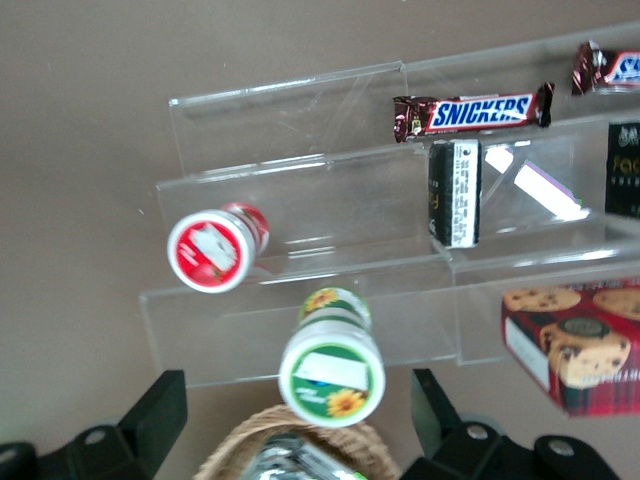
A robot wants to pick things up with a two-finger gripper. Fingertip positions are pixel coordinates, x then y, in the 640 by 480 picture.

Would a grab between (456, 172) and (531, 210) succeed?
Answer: No

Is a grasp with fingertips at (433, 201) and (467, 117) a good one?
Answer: No

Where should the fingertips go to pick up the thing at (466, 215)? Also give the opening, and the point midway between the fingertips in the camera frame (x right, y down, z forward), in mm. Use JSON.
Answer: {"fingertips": [[416, 205], [482, 202]], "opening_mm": 50, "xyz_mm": [96, -28, 297]}

